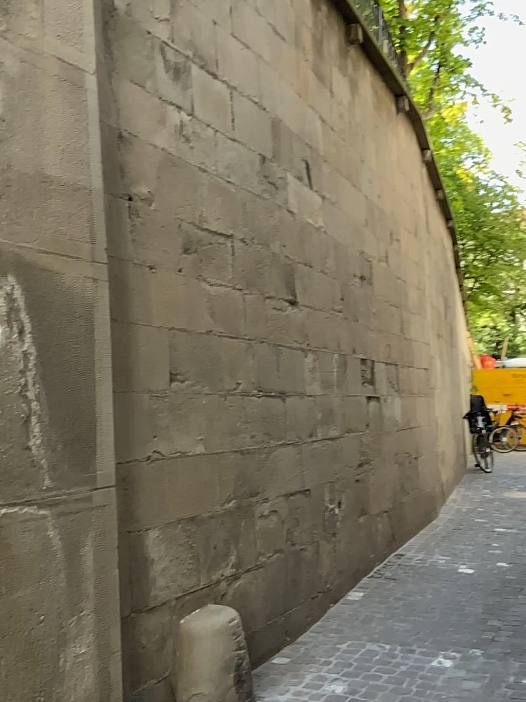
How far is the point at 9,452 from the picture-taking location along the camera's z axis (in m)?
3.10

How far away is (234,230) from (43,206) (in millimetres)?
1740

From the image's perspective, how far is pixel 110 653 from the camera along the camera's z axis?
11.7 feet

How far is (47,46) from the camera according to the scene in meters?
3.39

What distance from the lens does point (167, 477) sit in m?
4.14

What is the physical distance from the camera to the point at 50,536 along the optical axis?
325 cm

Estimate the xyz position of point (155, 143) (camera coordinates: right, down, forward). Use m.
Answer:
(-0.50, -0.97, 4.23)

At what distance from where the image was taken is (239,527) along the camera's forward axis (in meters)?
4.73

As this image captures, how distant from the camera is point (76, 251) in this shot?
11.4ft

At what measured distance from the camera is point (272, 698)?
4238 millimetres

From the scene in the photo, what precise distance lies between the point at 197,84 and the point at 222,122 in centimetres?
30

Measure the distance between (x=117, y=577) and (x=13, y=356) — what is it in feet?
3.62

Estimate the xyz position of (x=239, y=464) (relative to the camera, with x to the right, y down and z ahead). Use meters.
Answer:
(-0.13, 0.61, 4.77)

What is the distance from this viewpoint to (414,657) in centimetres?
472

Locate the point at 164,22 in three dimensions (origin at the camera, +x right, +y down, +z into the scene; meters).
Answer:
(-0.48, -1.60, 4.39)
